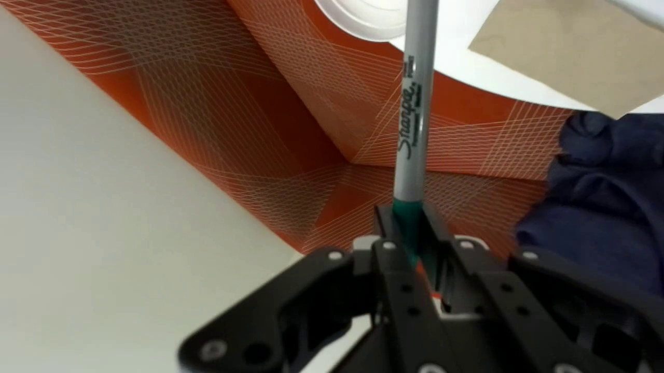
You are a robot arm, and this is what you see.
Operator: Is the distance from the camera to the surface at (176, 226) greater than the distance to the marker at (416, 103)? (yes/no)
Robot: yes
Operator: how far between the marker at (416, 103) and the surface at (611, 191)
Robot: 78.1 centimetres
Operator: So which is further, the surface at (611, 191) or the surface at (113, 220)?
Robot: the surface at (113, 220)
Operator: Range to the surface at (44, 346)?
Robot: 90.2 centimetres
